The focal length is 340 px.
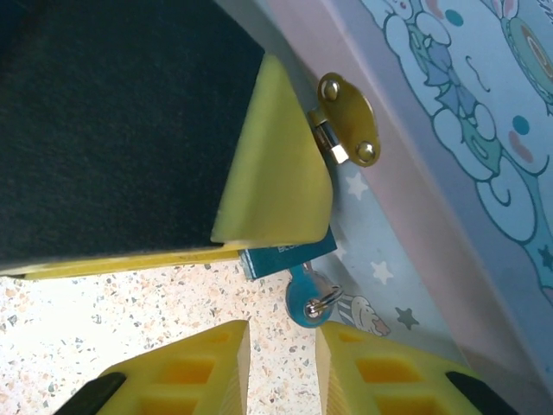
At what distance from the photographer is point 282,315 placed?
18.0 centimetres

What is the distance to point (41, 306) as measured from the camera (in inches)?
6.79

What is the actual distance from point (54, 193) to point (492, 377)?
84 millimetres

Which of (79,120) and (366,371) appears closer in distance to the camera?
(79,120)

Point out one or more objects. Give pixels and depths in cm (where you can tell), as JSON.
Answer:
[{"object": "padlock", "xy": [287, 256], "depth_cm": 8.0}, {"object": "key", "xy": [308, 304], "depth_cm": 8.9}, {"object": "tin box", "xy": [449, 130]}]

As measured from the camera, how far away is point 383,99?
0.211 feet

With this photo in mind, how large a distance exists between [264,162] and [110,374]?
0.163ft

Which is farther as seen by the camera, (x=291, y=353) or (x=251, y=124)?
(x=291, y=353)

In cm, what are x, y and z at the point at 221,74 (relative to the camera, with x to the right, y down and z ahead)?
(-0.9, -2.1, 5.3)

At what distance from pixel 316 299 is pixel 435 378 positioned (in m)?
0.035

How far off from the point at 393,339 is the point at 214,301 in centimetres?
10.5

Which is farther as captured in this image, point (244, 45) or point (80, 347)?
point (80, 347)

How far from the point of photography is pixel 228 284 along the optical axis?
18.0cm

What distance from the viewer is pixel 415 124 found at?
0.212 feet

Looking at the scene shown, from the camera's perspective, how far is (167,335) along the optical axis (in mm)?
175

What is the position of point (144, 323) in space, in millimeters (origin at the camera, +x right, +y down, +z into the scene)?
(-69, 59, 175)

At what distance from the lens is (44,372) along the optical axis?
0.553ft

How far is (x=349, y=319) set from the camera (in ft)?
0.382
